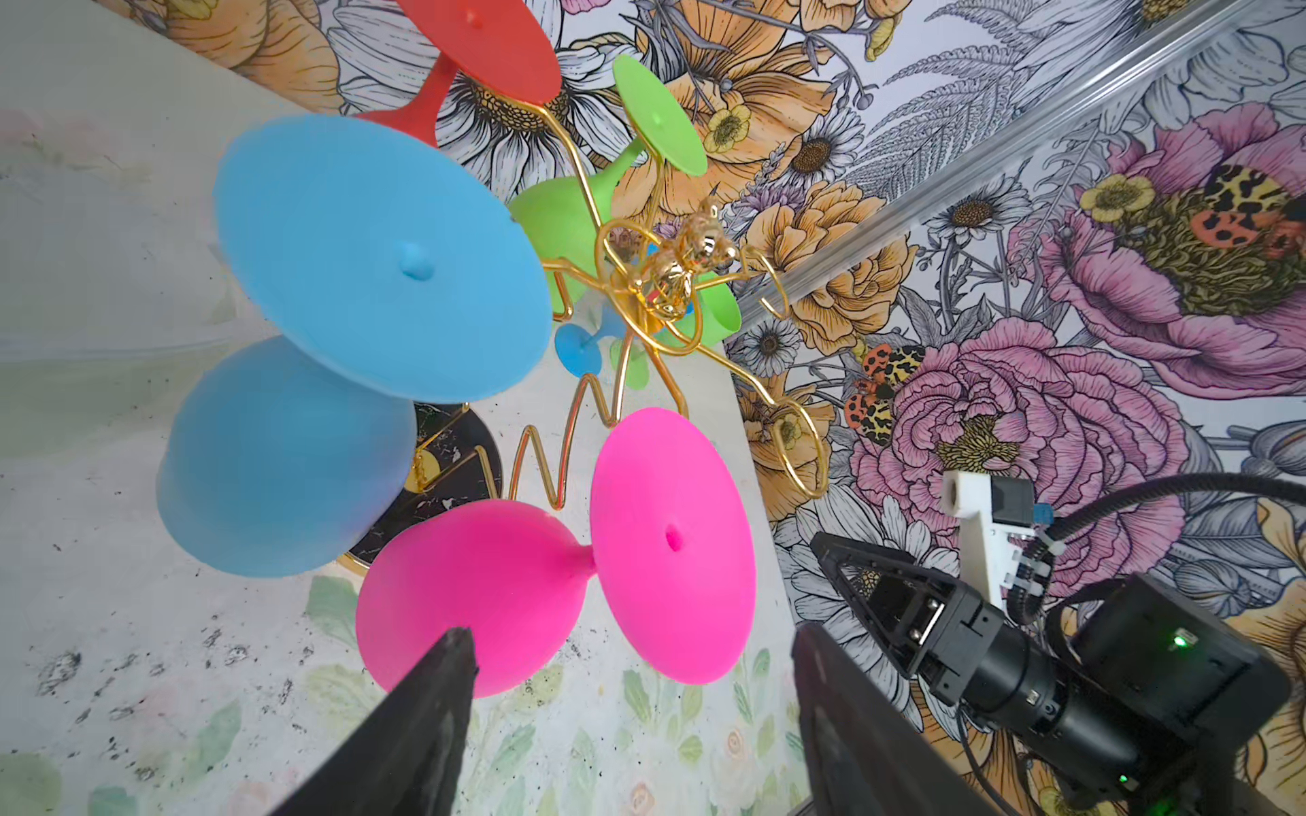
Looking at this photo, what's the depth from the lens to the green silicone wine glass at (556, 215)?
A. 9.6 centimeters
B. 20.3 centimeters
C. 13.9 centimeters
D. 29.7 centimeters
D. 29.7 centimeters
